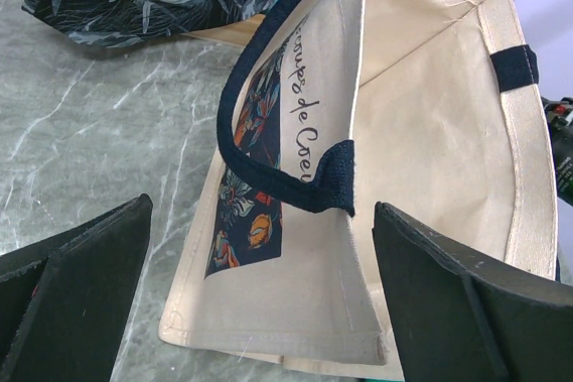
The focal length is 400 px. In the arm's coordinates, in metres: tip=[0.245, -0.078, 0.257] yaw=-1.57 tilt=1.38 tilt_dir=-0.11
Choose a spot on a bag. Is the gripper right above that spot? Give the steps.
Bag: pixel (389, 74)
Where the gripper would land: (126, 291)
Offset right in the image ~ 0.219 m
Offset up in the image ~ 0.240 m
Image right, in the arm's axes = (cos(yaw), sin(yaw)) = (cos(-1.57), sin(-1.57)) = (0.001, -1.000)
Image up, in the arm's axes = (-sin(yaw), cos(yaw)) = (1.000, 0.001)
Move = offset right * image right + offset up * image up = 0.219 * (0.001, -1.000) + 0.240 * (1.000, 0.001) = (0.240, -0.219) m
Goal = tip + move = (0.245, -0.078) + (0.240, -0.219) = (0.485, -0.297) m
Length of the move = sqrt(0.240**2 + (-0.219)**2) = 0.325 m
Lined up (within 0.02 m)? 0.325 >= 0.02, so no
